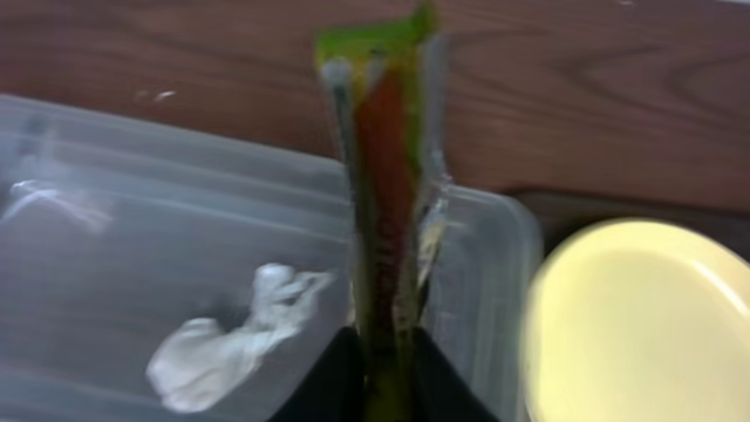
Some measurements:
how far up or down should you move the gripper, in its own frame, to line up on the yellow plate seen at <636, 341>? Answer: 11.3cm down
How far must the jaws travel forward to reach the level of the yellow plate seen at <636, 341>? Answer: 11.4cm
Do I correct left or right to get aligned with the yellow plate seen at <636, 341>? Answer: Right
